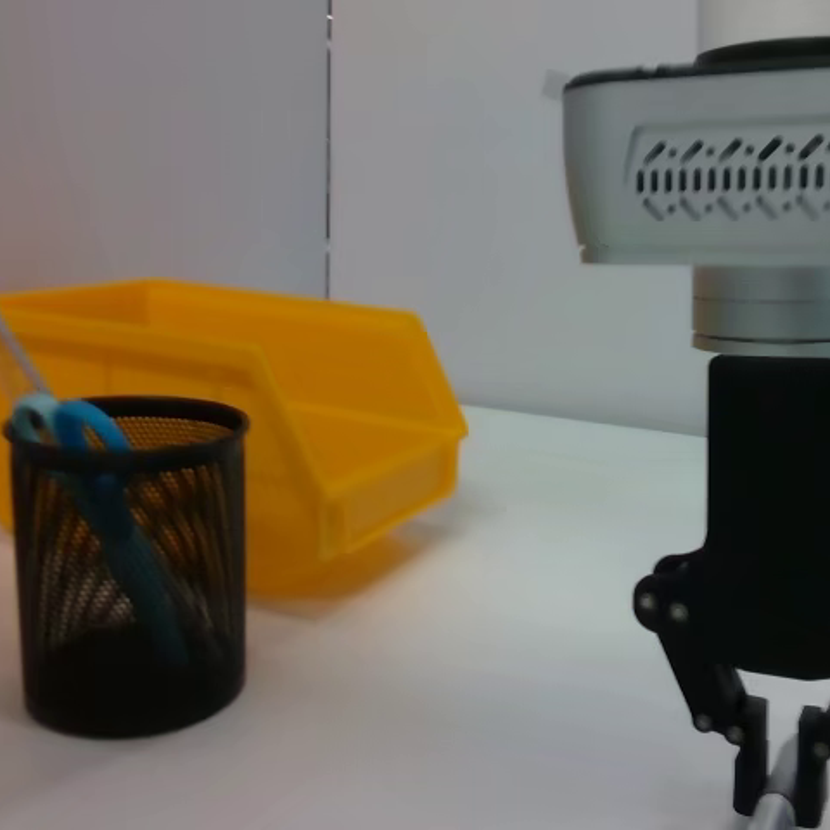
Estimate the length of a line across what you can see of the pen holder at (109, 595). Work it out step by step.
True size ≈ 12.9 cm
Edge pixels: (126, 398), (126, 737)
Apparent size = 737 − 398 = 339 px
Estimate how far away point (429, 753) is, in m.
0.38
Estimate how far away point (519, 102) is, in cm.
84.2
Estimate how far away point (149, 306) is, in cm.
62.7
